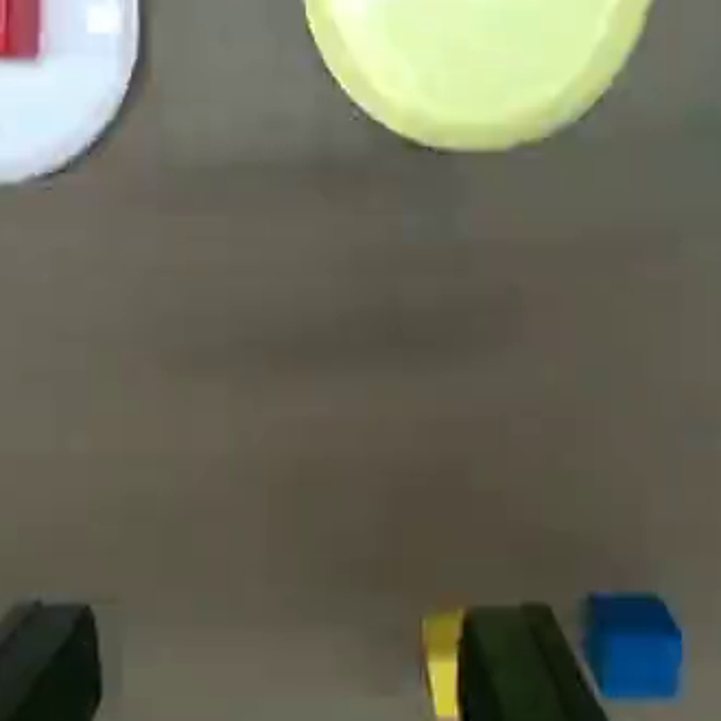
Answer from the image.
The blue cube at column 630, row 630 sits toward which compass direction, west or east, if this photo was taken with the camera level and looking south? West.
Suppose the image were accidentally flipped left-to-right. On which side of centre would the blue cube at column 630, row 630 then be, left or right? Left.
